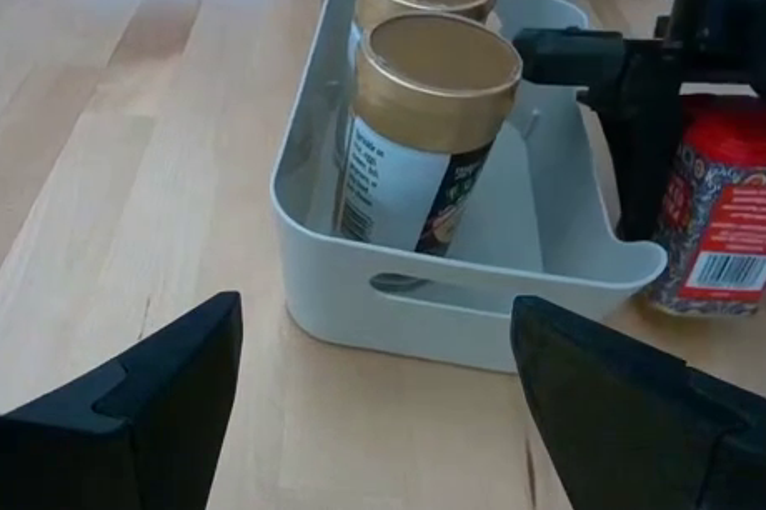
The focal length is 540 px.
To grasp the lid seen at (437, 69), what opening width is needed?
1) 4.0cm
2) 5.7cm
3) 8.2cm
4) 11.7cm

2) 5.7cm

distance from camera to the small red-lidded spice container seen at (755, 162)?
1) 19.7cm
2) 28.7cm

1) 19.7cm

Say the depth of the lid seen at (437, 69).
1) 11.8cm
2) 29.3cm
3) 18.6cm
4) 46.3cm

3) 18.6cm

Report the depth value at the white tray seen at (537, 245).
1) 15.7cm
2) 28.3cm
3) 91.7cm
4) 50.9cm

2) 28.3cm

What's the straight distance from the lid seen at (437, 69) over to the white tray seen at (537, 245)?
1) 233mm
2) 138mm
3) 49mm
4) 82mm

2) 138mm

